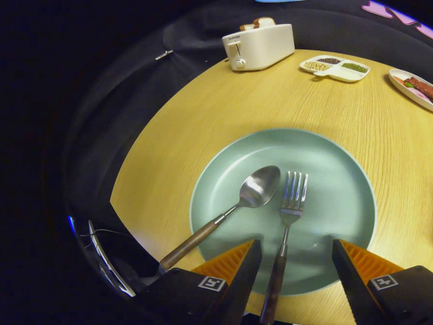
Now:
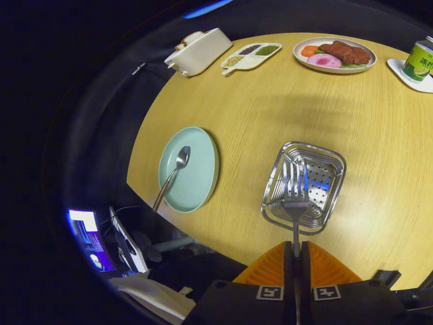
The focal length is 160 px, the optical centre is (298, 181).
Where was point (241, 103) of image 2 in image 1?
[361, 119]
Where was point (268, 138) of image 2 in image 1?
[415, 171]
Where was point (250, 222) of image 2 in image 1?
hidden
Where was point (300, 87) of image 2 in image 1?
[415, 120]
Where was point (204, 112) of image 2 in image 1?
[295, 116]
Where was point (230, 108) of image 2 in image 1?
[349, 122]
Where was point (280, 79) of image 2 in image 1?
[391, 105]
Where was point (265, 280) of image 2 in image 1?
on the gripper
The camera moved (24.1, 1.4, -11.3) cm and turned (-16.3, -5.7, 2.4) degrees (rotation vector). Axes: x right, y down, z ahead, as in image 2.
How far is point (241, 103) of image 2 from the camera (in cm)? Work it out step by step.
Match in image 1: (361, 119)
Lens distortion: too large to triangulate
Estimated depth ≈ 28.8 cm
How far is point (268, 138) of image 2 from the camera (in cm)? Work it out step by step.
Match in image 1: (415, 171)
Lens distortion: too large to triangulate
Estimated depth ≈ 27.0 cm
